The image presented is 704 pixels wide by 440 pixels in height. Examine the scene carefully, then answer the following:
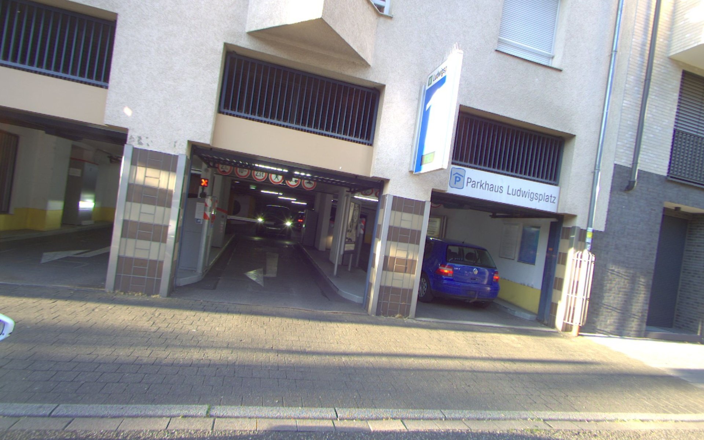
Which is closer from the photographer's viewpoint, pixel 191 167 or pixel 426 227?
pixel 191 167

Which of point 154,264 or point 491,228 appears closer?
point 154,264

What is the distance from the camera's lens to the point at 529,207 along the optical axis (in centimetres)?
705

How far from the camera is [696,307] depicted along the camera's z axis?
27.5ft

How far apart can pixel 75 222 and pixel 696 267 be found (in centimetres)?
1660

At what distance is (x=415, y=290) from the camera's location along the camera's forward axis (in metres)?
6.33

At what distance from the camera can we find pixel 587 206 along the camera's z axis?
23.6 ft

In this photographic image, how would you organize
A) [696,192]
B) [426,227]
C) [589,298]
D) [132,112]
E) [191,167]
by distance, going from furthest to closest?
[696,192] → [589,298] → [426,227] → [191,167] → [132,112]

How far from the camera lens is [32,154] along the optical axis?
8723 mm

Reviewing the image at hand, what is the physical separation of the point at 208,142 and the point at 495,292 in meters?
6.22

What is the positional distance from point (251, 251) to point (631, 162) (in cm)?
1019

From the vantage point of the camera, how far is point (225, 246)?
11367mm

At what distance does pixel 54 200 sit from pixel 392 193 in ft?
29.1

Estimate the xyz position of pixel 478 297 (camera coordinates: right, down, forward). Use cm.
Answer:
(257, 134, 748)

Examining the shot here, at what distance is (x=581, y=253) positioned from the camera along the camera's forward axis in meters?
7.16

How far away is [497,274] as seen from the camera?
7875 millimetres

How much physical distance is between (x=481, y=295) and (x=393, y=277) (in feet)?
8.14

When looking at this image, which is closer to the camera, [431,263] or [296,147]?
[296,147]

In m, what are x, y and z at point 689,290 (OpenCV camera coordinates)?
(7.95, 1.38, 8.56)

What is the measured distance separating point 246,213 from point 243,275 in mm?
25610

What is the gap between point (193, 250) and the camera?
6.95 meters

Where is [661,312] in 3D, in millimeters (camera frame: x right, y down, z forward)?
(7359, 1900, 8648)

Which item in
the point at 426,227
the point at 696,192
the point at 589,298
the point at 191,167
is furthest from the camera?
the point at 696,192
